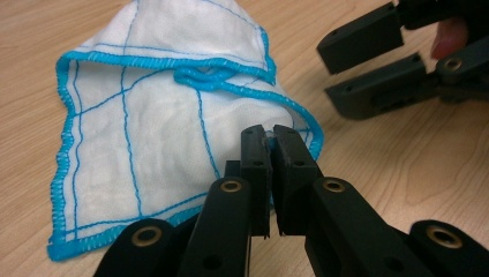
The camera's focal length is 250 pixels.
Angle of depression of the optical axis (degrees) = 57
